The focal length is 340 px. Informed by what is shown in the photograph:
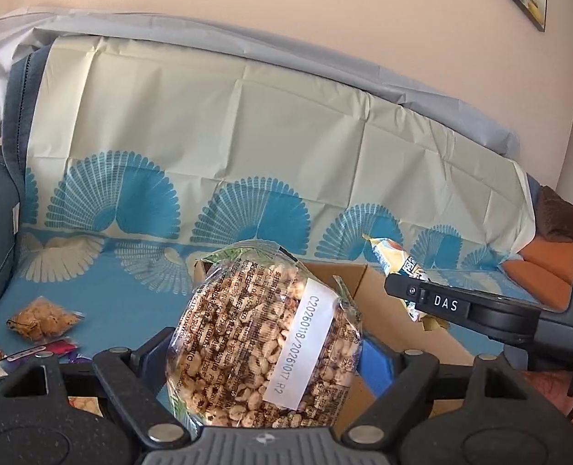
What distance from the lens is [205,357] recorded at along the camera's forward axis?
0.12 metres

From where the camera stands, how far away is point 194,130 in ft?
2.06

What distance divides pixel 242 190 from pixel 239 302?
0.57m

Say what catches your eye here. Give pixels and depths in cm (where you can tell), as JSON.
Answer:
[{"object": "blue patterned sofa cover", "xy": [132, 294], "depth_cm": 50.2}, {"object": "flat purple packet", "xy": [45, 351]}]

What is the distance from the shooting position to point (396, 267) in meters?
0.28

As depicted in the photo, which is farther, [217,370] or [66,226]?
[66,226]

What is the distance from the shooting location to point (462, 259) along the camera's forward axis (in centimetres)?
104.6

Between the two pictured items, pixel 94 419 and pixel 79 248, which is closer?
pixel 94 419

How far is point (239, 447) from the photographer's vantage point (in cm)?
5.5

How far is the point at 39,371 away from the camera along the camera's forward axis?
0.07 m

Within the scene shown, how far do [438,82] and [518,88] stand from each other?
0.59 metres

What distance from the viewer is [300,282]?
5.40 inches

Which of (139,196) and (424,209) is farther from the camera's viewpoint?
(424,209)

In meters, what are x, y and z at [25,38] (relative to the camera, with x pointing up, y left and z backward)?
(0.389, 0.494, -0.431)

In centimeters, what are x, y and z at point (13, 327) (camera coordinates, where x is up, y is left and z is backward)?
(-11.4, 34.1, -31.3)

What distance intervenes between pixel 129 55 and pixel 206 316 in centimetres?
62.4

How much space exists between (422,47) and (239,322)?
3.743 feet

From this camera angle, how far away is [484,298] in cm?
16.4
